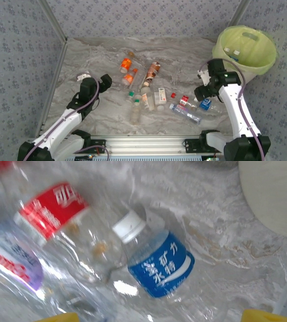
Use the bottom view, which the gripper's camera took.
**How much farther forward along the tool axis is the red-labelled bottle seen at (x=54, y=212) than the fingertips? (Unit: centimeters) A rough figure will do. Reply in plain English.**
9 cm along the approach axis.

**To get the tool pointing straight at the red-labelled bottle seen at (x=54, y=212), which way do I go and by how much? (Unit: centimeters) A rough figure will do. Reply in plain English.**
Move 9 cm left and 3 cm up to align with the red-labelled bottle seen at (x=54, y=212).

